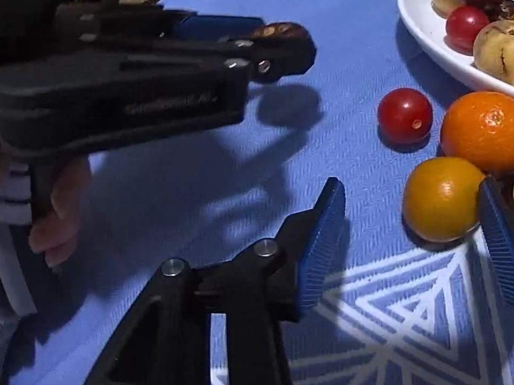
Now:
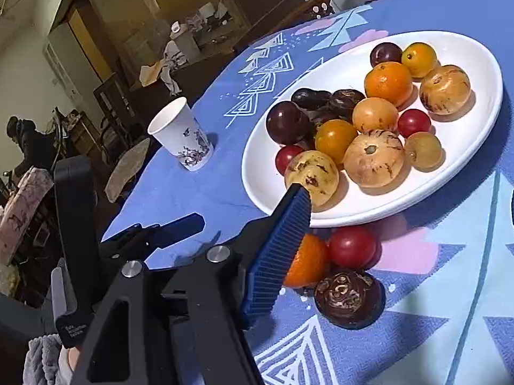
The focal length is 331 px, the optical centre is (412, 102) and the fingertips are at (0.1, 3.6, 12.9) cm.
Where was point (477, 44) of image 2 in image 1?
out of view
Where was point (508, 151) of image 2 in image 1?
out of view
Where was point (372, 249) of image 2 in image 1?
out of view
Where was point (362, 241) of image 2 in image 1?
out of view
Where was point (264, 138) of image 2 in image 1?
out of view
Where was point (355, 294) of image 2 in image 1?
out of view
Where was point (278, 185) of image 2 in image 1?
[441, 39]
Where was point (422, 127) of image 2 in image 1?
out of view
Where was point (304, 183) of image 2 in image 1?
out of view
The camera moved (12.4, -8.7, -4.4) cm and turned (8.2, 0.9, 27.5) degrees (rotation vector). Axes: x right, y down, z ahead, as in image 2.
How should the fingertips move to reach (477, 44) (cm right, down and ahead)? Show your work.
In image 1: out of view, so can't triangulate
Depth ~ 31.0 cm
Right of the camera = (x - centre x) * depth / focal length = (477 - 412) * 31.0 / 331 = 6.1 cm
Down from the camera = (y - centre y) * depth / focal length = (44 - 102) * 31.0 / 331 = -5.4 cm
Offset = (right, down, depth) - fingertips = (6.1, -5.4, 31.0) - (0.1, 3.6, 12.9) = (6.0, -9.0, 18.1) cm
Would closing now pinch that exact spot? no
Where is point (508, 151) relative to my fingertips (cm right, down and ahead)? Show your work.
In image 1: out of view, so can't triangulate
Depth ~ 24.7 cm
Right of the camera ~ 7.4 cm
Down from the camera ~ 3.8 cm
Offset = (right, down, depth) - fingertips = (7.4, 3.8, 24.7) - (0.1, 3.6, 12.9) = (7.3, 0.2, 11.8) cm
Would closing now pinch that exact spot? no
